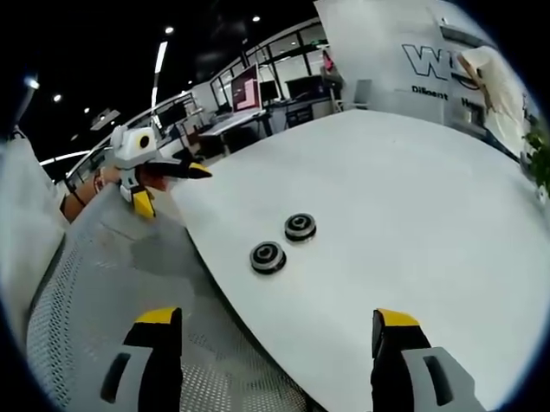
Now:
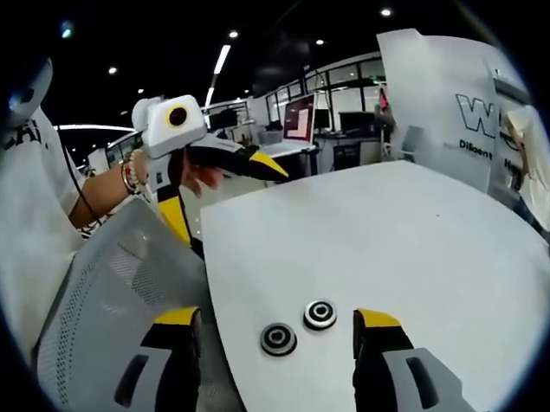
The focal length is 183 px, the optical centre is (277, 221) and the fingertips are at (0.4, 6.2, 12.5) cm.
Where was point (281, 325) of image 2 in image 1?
[266, 243]
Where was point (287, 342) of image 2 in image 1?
[275, 256]
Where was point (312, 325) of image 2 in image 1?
[293, 237]
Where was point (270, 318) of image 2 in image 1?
[254, 242]
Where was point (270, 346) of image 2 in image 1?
[260, 263]
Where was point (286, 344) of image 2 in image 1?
[274, 257]
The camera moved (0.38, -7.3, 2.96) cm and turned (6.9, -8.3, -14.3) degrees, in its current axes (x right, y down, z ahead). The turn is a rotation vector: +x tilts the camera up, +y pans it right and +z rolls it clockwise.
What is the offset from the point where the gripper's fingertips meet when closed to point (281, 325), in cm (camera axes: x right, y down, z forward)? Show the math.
In image 1: (266, 243)
Lens distortion: too large to triangulate
Estimated depth ~ 20.0 cm
Right of the camera ~ 0.4 cm
Down from the camera ~ 12.8 cm
Offset = (right, down, depth) - fingertips = (0.4, 12.8, 20.0) - (0.4, 6.2, 12.5) = (0.0, 6.6, 7.5) cm
Between the fingers? no
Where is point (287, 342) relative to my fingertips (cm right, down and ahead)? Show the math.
In image 1: (275, 256)
Lens distortion: too large to triangulate
Estimated depth ~ 17.7 cm
Right of the camera ~ 1.1 cm
Down from the camera ~ 14.0 cm
Offset = (right, down, depth) - fingertips = (1.1, 14.0, 17.7) - (0.4, 6.2, 12.5) = (0.7, 7.8, 5.2) cm
Between the fingers? no
